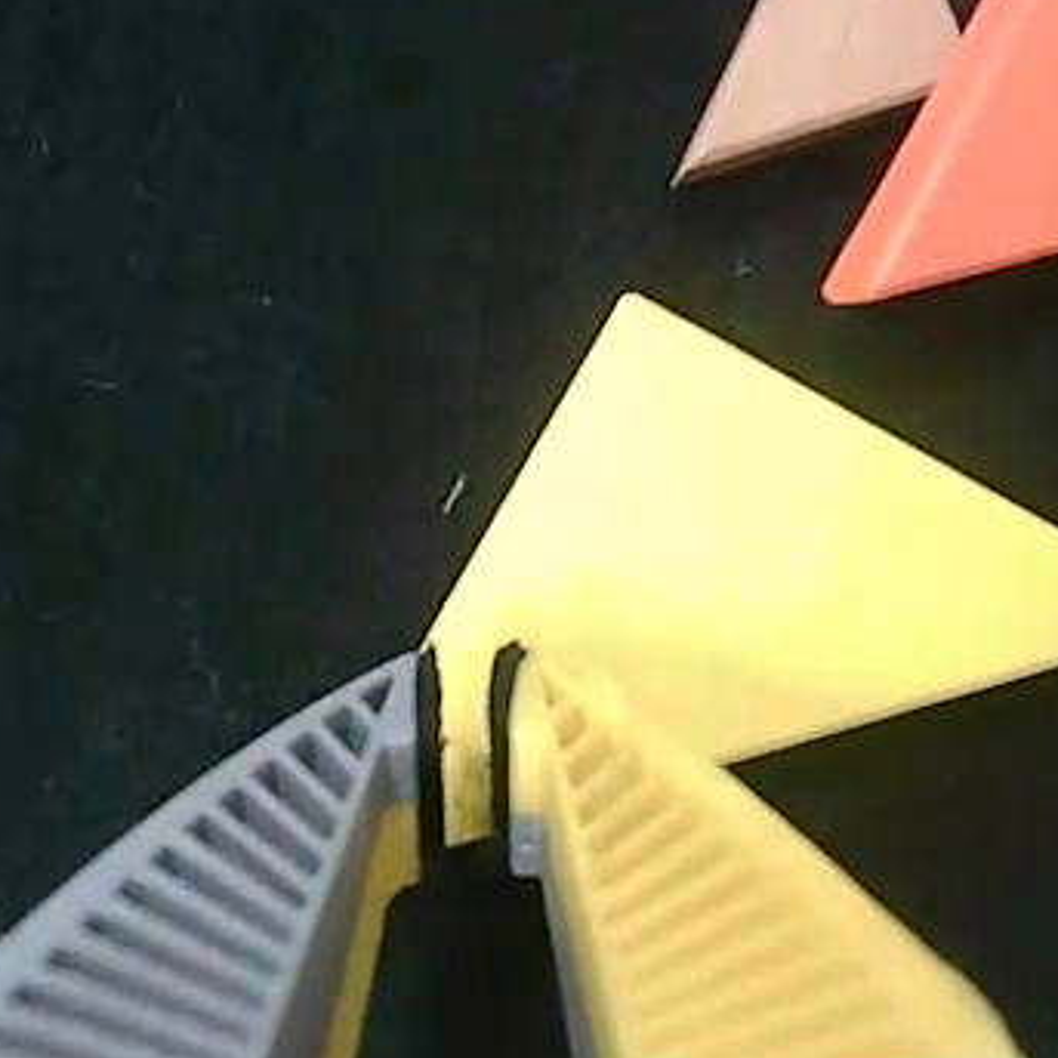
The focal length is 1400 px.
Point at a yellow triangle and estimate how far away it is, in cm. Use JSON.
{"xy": [710, 541], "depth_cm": 13.9}
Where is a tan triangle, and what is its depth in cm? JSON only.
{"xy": [846, 38], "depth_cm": 15.0}
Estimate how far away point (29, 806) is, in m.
0.140
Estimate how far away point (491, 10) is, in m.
0.155
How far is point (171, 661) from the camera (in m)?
0.143
